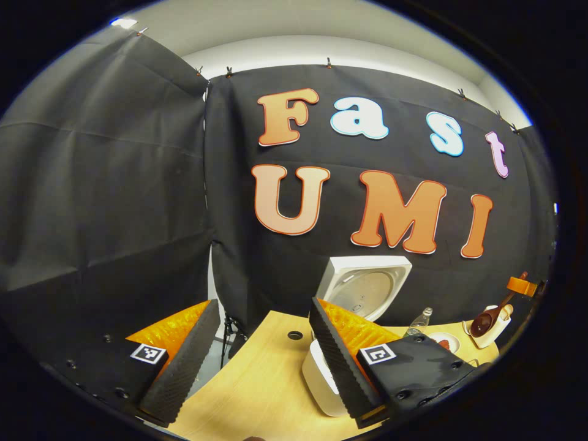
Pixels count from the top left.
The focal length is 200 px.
Question: Roughly how far is the cooker at column 363, row 288 from the surface at column 228, row 168 in the actual scene? Roughly is fine.
Answer: about 79 cm

Question: I'd like to know which is nearer the camera: the surface at column 222, row 333 or the cooker at column 363, row 288.
Answer: the cooker at column 363, row 288

Question: Give me the depth of the surface at column 138, row 143. Roughly is fine.
Answer: about 43 cm

Question: Compute the depth of the surface at column 280, row 274 in camera coordinates. Roughly is fine.
Answer: about 86 cm

Question: Say the depth of the surface at column 361, row 245. Roughly is fine.
Answer: about 72 cm

